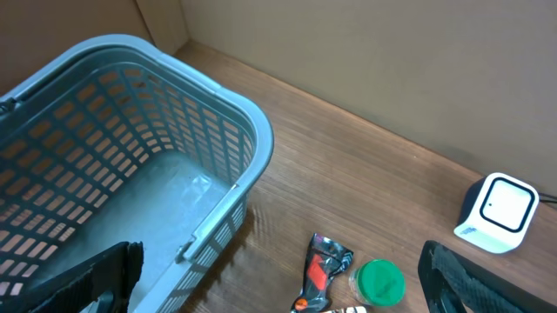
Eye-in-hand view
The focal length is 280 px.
Operator: Please say distance from gripper finger tip until the basket seen at 200,130.
(A) 18 cm (B) 38 cm
Robot: B
